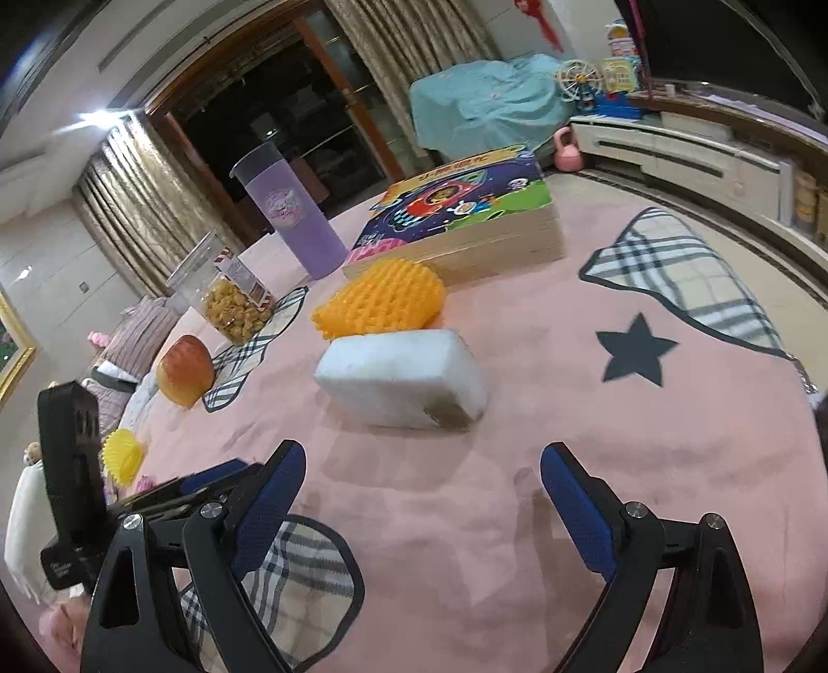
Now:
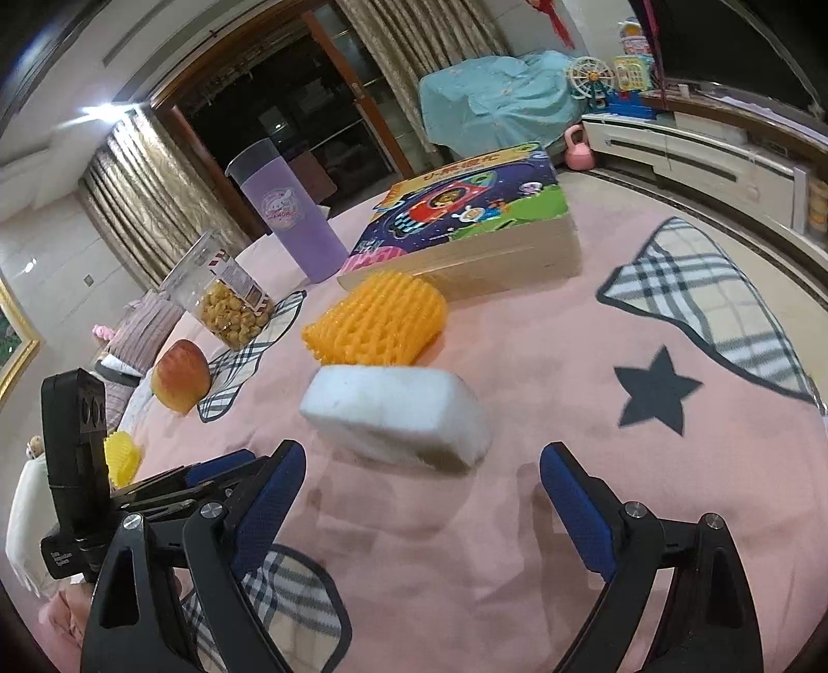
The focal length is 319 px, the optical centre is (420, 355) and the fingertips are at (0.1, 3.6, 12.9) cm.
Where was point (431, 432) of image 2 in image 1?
[438, 380]
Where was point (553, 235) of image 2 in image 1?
[538, 223]
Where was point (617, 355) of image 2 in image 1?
[598, 322]
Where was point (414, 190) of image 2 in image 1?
[411, 189]
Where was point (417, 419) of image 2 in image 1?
[425, 370]
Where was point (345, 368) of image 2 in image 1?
[356, 338]
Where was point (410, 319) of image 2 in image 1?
[412, 298]
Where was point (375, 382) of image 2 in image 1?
[386, 344]
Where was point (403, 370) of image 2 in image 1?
[411, 333]
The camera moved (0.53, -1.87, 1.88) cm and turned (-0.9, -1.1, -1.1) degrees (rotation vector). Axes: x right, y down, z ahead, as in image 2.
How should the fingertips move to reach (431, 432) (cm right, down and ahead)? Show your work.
Match in image 1: (438, 380)
Lens distortion: small
Without the rotation = (438, 380) rotated by (0.9, 1.1, 1.1) degrees = (444, 375)
Shift in y = 375 − 432 = -57 px
Pixels from centre = 375 − 355 = 20 px
Depth = (focal length × move down − pixels from centre × move ahead) ÷ shift = (319 × (-1.87) − 20 × 1.88) ÷ (-57) = (-596.53 − 37.6) ÷ (-57) = -634.13 ÷ (-57) = 11.1 cm
Right of the camera = (x − centre x) × depth ÷ focal length = (431 − 420) × 11.1 ÷ 319 = 0.4 cm
Down from the camera = (y − centre y) × depth ÷ focal length = (432 − 355) × 11.1 ÷ 319 = 2.7 cm
Offset = (right, down, depth) − fingertips = (0.4, 2.7, 11.1) − (0.1, 3.6, 12.9) = (0.3, -0.9, -1.8) cm
Is that point where the fingertips would close? maybe
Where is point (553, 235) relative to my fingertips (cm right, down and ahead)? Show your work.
Match in image 1: (538, 223)
Lens distortion: too large to triangulate
Depth ≈ 17.7 cm
Right of the camera ≈ 8.3 cm
Down from the camera ≈ -7.5 cm
Offset = (right, down, depth) − fingertips = (8.3, -7.5, 17.7) − (0.1, 3.6, 12.9) = (8.2, -11.1, 4.8) cm
Is that point where the fingertips would close? no
